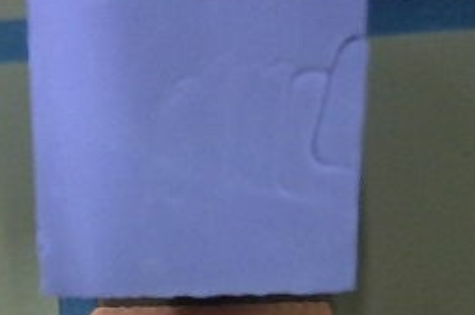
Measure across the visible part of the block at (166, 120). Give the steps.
Real size ≈ 5.9 cm
Edge pixels: (33, 123), (363, 118)
Size in the image = √((363 − 33)² + (123 − 118)²) = 330 px
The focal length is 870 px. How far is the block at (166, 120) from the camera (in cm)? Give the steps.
Distance = focal length × real size / size in the image = 870 × 5.9 / 330 = 15.6 cm
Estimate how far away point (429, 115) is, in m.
0.23
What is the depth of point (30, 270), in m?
0.23
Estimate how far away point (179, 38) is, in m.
0.15
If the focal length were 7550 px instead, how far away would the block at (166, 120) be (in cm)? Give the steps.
Distance = focal length × real size / size in the image = 7550 × 5.9 / 330 = 135.0 cm
